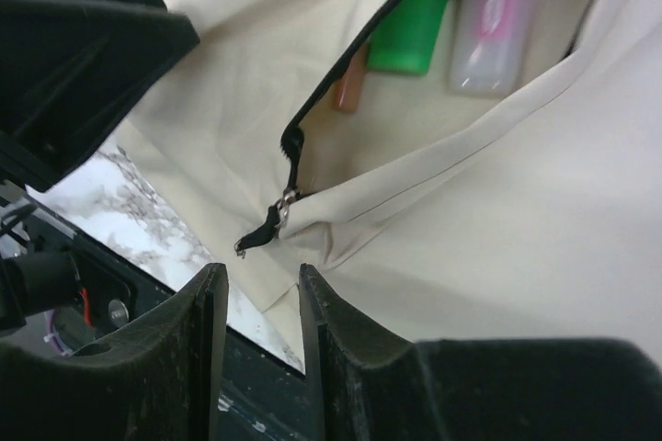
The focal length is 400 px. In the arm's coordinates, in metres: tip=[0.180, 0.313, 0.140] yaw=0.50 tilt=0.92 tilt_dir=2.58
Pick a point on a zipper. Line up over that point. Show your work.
Zipper: pixel (291, 192)
Where the gripper would land: (344, 245)
Error right in the picture: about -0.014 m
Error up in the picture: about 0.029 m
Picture right, in the arm's axes = (cos(yaw), sin(yaw)) = (cos(0.50), sin(0.50)) = (0.878, 0.479)
Picture up, in the arm's axes = (-sin(yaw), cos(yaw)) = (-0.479, 0.878)
Move = error right * picture right + error up * picture up = -0.014 * (0.878, 0.479) + 0.029 * (-0.479, 0.878) = (-0.026, 0.019) m
New position = tip + move = (0.180, 0.313) + (-0.026, 0.019) = (0.154, 0.332) m
Distance to move = sqrt((-0.026)^2 + 0.019^2) = 0.032 m
Lined up already (within 0.02 m)? 0.032 >= 0.02, so no
